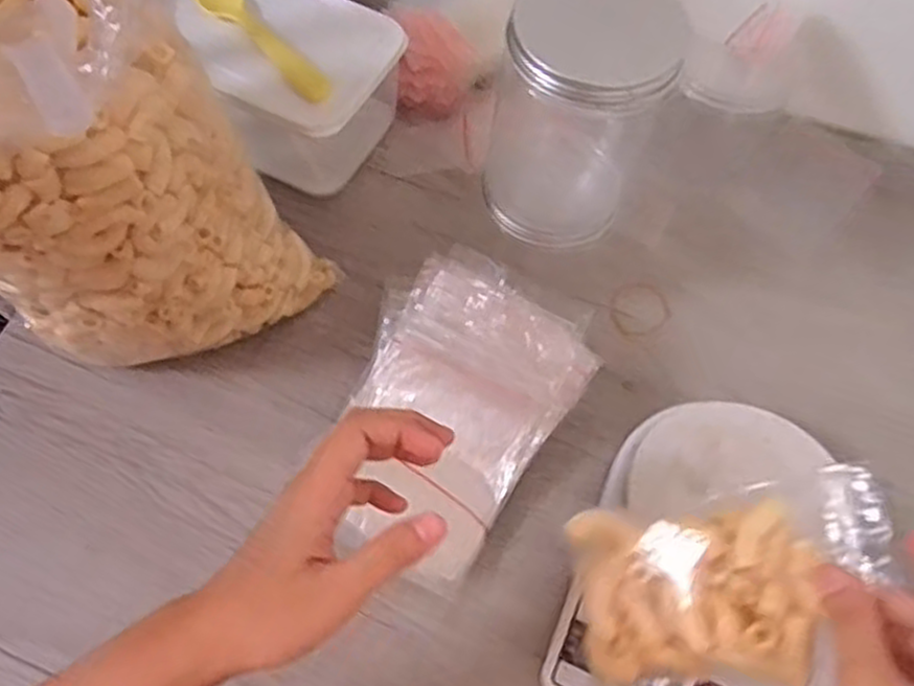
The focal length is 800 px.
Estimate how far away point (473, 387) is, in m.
0.505
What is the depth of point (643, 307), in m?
0.609
